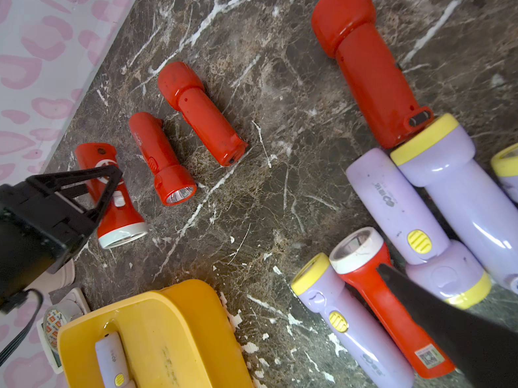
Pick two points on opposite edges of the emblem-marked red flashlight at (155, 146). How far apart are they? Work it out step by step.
Real size ≈ 12.5 cm
Edges: (138, 112), (183, 202)
Size in the image = √((183 − 138)² + (202 − 112)²) = 101 px
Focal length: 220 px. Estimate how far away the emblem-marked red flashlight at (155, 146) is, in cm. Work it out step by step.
Depth = focal length × real size / size in the image = 220 × 12.5 / 101 = 27.2 cm
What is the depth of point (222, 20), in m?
0.272
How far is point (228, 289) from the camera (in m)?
0.268
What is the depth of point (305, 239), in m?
0.227
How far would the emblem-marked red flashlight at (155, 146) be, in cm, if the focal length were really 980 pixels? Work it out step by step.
Depth = focal length × real size / size in the image = 980 × 12.5 / 101 = 121.3 cm
